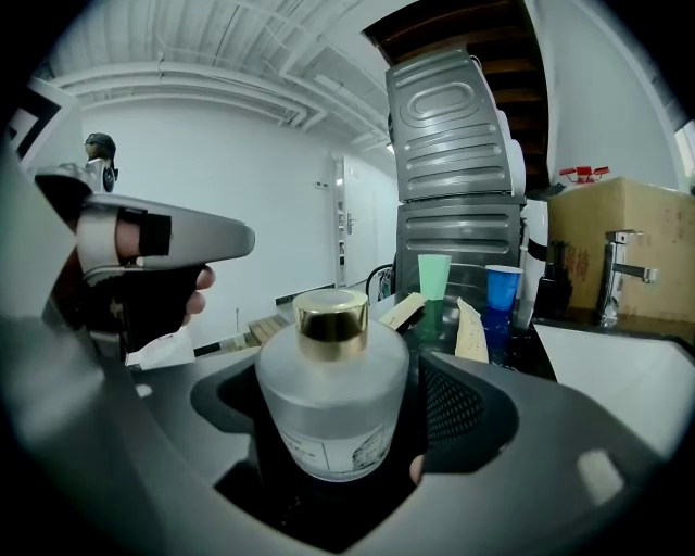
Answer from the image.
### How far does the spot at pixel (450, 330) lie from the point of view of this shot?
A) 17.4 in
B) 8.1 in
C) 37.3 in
B

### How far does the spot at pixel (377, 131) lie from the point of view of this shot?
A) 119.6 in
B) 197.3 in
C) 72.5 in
C

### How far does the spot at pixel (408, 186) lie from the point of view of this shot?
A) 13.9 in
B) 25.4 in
B

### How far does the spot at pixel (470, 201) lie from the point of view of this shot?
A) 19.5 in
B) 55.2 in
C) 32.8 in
A

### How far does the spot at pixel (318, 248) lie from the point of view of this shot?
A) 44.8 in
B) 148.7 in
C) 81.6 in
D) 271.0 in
C

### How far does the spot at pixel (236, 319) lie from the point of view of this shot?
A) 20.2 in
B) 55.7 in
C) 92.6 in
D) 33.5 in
B

